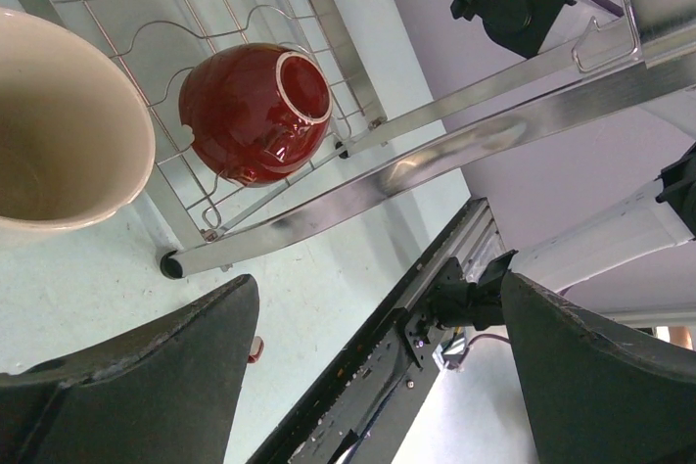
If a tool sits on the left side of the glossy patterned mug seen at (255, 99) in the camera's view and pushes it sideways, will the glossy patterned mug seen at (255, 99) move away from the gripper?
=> no
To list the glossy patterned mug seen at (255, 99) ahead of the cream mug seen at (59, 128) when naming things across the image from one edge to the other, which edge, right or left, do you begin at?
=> right
